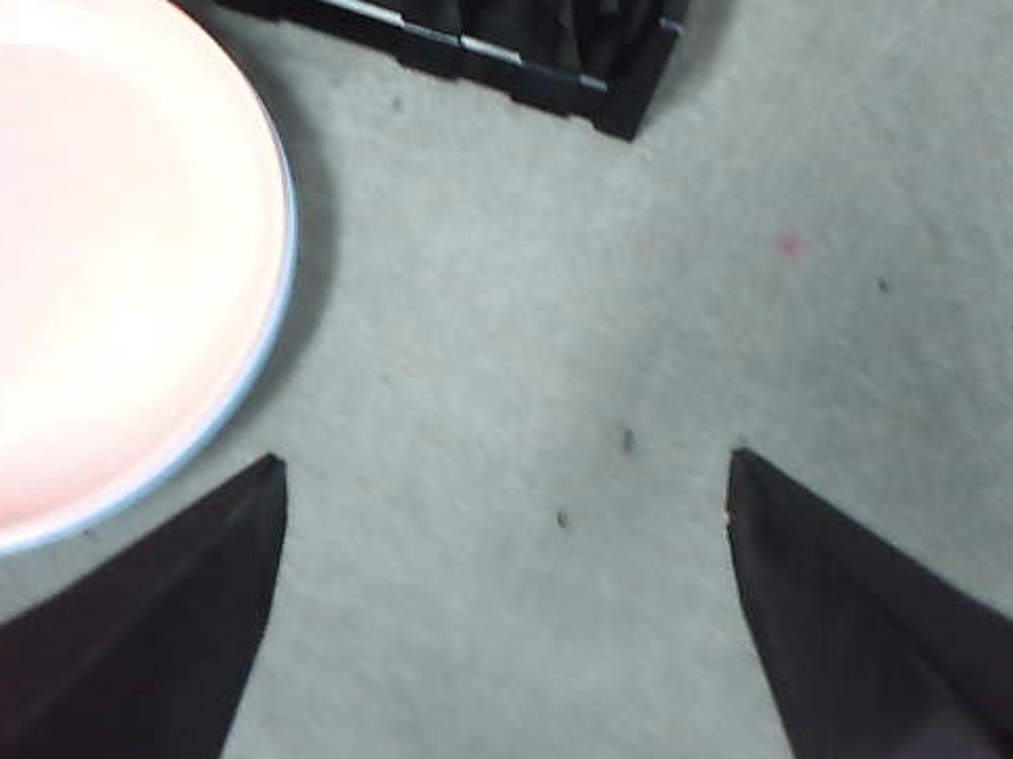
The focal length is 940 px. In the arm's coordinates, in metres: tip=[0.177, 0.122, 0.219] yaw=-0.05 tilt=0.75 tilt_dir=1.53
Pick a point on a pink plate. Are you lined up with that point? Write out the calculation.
Pink plate: pixel (59, 197)
Where the gripper would land if lowered vertically: (505, 573)
Offset right in the picture: about -0.161 m
Offset up in the picture: about 0.125 m
Picture right, in the arm's axes = (cos(yaw), sin(yaw)) = (cos(-0.05), sin(-0.05)) = (0.999, -0.050)
Picture up, in the arm's axes = (-sin(yaw), cos(yaw)) = (0.050, 0.999)
Move = offset right * picture right + offset up * picture up = -0.161 * (0.999, -0.050) + 0.125 * (0.050, 0.999) = (-0.155, 0.133) m
New position = tip + move = (0.177, 0.122) + (-0.155, 0.133) = (0.022, 0.255) m
Length of the move = sqrt((-0.155)^2 + 0.133^2) = 0.204 m
Lined up (within 0.02 m)? 0.204 >= 0.02, so no
